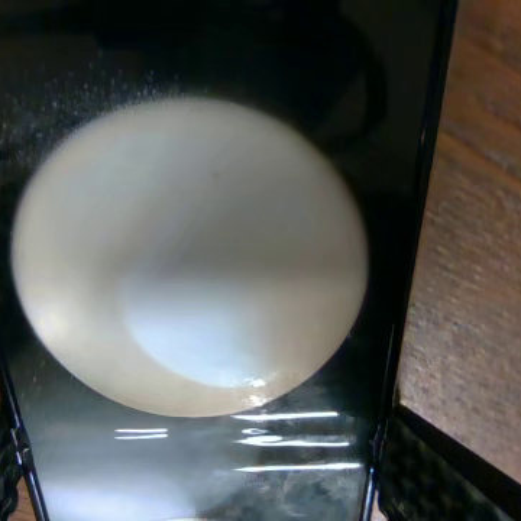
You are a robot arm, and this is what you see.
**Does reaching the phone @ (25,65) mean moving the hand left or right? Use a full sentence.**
To center on the phone @ (25,65), the arm must translate left.

